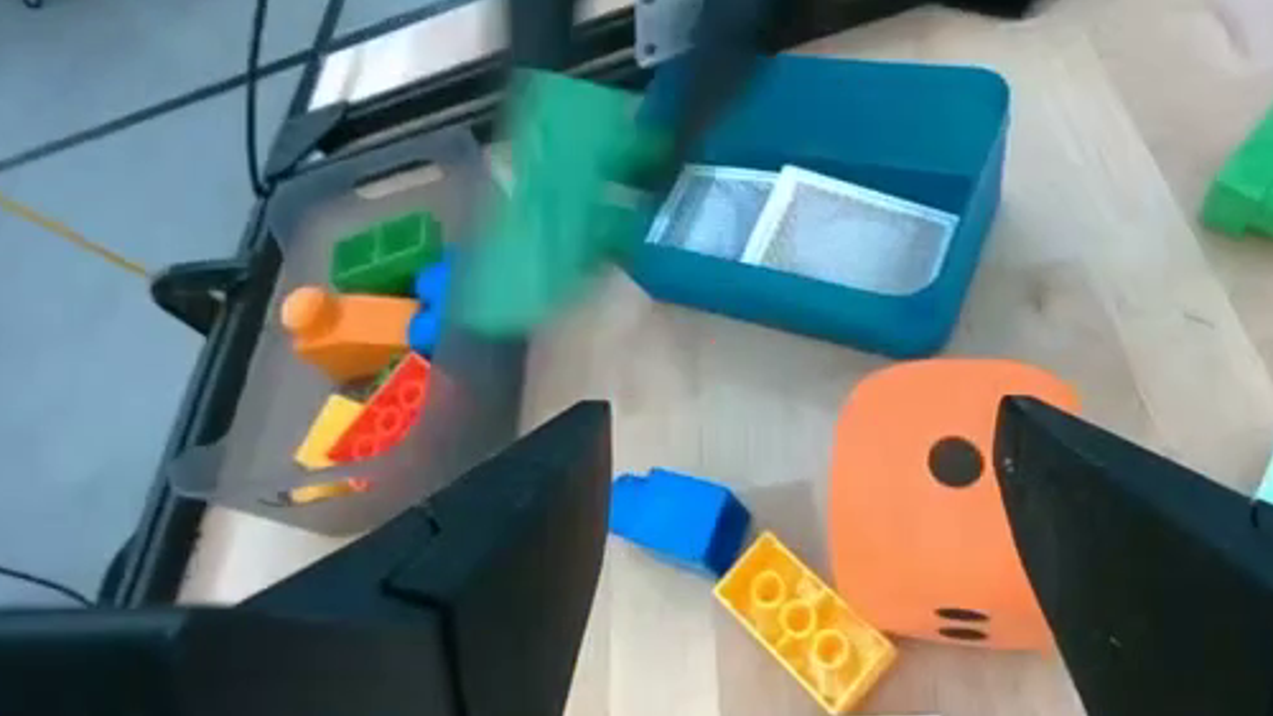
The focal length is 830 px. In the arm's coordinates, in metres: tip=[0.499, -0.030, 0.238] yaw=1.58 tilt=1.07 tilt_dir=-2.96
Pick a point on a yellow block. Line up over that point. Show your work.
Yellow block: at (803, 615)
Going straight down, the gripper lands: below the image
Gap right in the image ≈ -0.051 m
Gap up in the image ≈ 0.046 m
Image right, in the arm's axes = (cos(yaw), sin(yaw)) = (cos(1.58), sin(1.58)) = (-0.009, 1.000)
Image up, in the arm's axes = (-sin(yaw), cos(yaw)) = (-1.000, -0.009)
Move = gap right × image right + gap up × image up = -0.051 × (-0.009, 1.000) + 0.046 × (-1.000, -0.009) = (-0.046, -0.051) m
Target = tip + move = (0.499, -0.030) + (-0.046, -0.051) = (0.453, -0.081) m
Distance to move = √((-0.046)² + (-0.051)²) = 0.069 m
Already lined up (within 0.02 m)? 0.069 ≥ 0.02, so no
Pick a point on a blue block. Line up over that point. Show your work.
Blue block: at (675, 515)
Going straight down, the gripper lands: below the image
Gap right in the image ≈ -0.097 m
Gap up in the image ≈ 0.086 m
Image right, in the arm's axes = (cos(yaw), sin(yaw)) = (cos(1.58), sin(1.58)) = (-0.009, 1.000)
Image up, in the arm's axes = (-sin(yaw), cos(yaw)) = (-1.000, -0.009)
Move = gap right × image right + gap up × image up = -0.097 × (-0.009, 1.000) + 0.086 × (-1.000, -0.009) = (-0.085, -0.098) m
Target = tip + move = (0.499, -0.030) + (-0.085, -0.098) = (0.414, -0.128) m
Distance to move = √((-0.085)² + (-0.098)²) = 0.130 m
Already lined up (within 0.02 m)? 0.130 ≥ 0.02, so no
